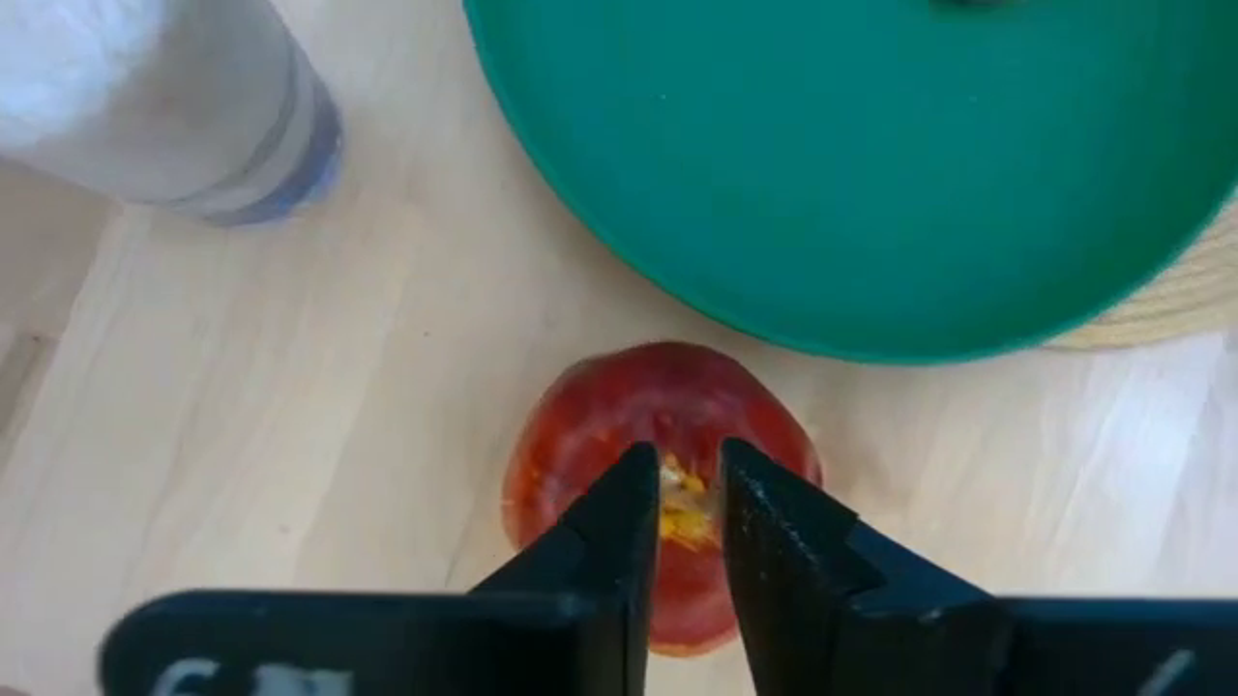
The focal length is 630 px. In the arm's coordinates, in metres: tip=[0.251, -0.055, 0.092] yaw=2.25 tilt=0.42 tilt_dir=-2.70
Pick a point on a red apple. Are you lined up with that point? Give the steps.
Red apple: at (689, 410)
Spot straight below the gripper: (622, 428)
Gap right in the image ≈ 0.008 m
Gap up in the image ≈ 0.008 m
Image right, in the arm's axes = (cos(yaw), sin(yaw)) = (cos(2.25), sin(2.25)) = (-0.628, 0.778)
Image up, in the arm's axes = (-sin(yaw), cos(yaw)) = (-0.778, -0.628)
Move = gap right × image right + gap up × image up = 0.008 × (-0.628, 0.778) + 0.008 × (-0.778, -0.628) = (-0.011, 0.001) m
Goal = tip + move = (0.251, -0.055) + (-0.011, 0.001) = (0.240, -0.054) m
Length of the move = √((-0.011)² + 0.001²) = 0.011 m
Lined up (within 0.02 m)? 0.011 < 0.02, so yes
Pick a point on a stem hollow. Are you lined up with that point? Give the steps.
Stem hollow: at (681, 521)
Spot straight below the gripper: (622, 428)
Gap right in the image ≈ 0.005 m
Gap up in the image ≈ -0.016 m
Image right, in the arm's axes = (cos(yaw), sin(yaw)) = (cos(2.25), sin(2.25)) = (-0.628, 0.778)
Image up, in the arm's axes = (-sin(yaw), cos(yaw)) = (-0.778, -0.628)
Move = gap right × image right + gap up × image up = 0.005 × (-0.628, 0.778) + (-0.016) × (-0.778, -0.628) = (0.009, 0.014) m
Goal = tip + move = (0.251, -0.055) + (0.009, 0.014) = (0.260, -0.041) m
Length of the move = √(0.009² + 0.014²) = 0.017 m
Lined up (within 0.02 m)? 0.017 < 0.02, so yes
